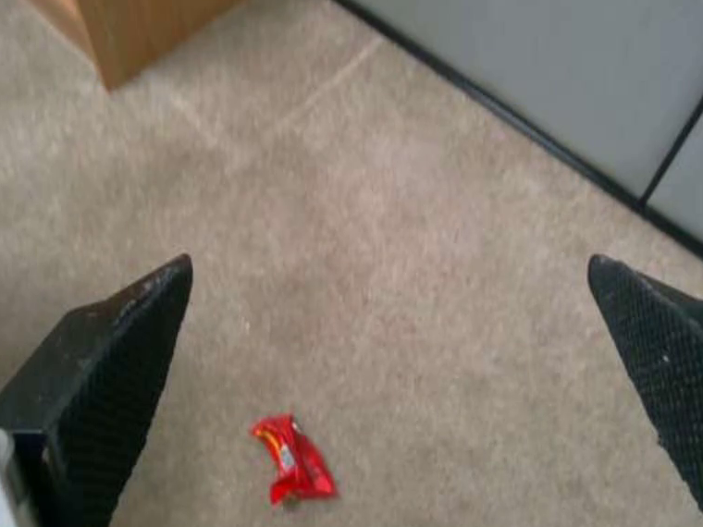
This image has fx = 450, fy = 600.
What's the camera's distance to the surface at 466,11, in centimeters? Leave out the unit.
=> 54.4
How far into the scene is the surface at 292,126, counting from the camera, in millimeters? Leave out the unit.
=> 544
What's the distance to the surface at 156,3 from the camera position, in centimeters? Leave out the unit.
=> 56.7
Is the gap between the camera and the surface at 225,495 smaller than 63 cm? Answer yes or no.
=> Yes
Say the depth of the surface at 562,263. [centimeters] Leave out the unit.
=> 47.9
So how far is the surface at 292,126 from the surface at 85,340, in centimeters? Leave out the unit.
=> 48.1
